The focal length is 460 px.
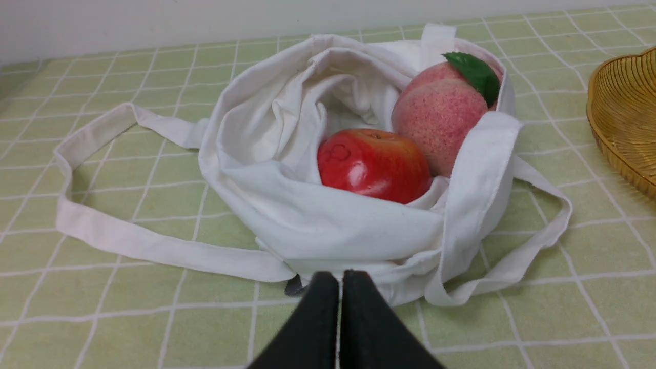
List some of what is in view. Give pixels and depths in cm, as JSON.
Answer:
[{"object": "bag", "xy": [328, 225], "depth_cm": 23.1}, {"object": "apple", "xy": [374, 166], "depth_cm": 25.2}]

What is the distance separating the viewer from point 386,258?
23.2 centimetres

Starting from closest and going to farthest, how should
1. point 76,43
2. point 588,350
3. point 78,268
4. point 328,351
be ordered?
point 328,351 < point 588,350 < point 78,268 < point 76,43

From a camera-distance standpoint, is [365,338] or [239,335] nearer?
[365,338]

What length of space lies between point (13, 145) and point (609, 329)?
1.597 feet

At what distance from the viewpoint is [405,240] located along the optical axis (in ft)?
0.753

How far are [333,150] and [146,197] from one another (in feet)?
0.556

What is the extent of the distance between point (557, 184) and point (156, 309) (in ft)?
0.937

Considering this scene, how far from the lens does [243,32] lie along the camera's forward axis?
55.4 centimetres

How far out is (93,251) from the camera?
31.7 cm

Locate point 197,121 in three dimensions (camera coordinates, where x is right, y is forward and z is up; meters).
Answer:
(-0.124, 0.433, 0.065)

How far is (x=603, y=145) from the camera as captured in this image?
330 mm

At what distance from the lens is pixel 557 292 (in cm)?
27.0

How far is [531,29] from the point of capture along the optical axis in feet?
1.760

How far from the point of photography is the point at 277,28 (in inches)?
21.77

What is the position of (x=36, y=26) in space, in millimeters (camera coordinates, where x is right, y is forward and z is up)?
(-337, 531, 187)

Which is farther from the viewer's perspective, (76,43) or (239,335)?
(76,43)

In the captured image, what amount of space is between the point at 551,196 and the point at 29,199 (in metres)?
0.393
